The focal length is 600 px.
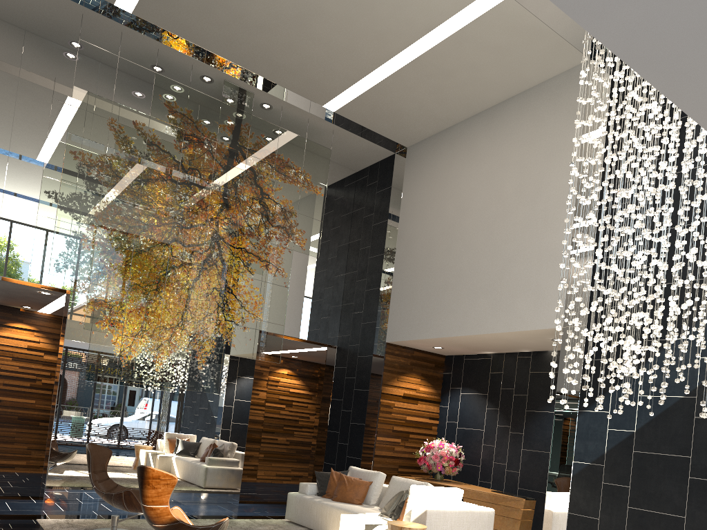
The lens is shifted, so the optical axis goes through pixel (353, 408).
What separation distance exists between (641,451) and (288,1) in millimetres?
6049

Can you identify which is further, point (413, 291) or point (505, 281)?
point (413, 291)

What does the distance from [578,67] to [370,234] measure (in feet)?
13.1

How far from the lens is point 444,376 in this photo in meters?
10.1

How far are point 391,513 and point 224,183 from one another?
16.5ft

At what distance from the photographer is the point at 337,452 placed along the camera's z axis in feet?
33.2

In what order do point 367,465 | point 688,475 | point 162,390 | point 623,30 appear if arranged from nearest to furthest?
point 623,30
point 688,475
point 162,390
point 367,465

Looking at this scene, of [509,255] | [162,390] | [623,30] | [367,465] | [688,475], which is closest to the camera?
[623,30]

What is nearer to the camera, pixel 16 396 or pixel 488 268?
pixel 488 268

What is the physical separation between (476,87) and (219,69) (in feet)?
11.1

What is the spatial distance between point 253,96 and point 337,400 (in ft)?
15.8

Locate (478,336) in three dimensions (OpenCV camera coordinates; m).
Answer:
(1.66, -0.95, 7.94)

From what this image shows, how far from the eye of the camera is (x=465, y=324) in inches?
316

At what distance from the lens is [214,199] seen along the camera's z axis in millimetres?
8101

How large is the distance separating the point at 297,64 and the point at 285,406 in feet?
23.5

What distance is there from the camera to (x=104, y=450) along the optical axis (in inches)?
256

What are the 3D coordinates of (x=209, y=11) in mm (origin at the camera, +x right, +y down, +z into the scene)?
(-1641, -4523, 6787)

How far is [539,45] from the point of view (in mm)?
6735

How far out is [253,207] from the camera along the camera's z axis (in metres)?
8.44

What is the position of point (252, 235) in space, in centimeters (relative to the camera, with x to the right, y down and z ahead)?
(-144, -245, 845)

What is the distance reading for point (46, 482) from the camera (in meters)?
7.86

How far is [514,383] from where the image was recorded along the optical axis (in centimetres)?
885

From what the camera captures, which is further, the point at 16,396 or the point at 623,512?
the point at 16,396
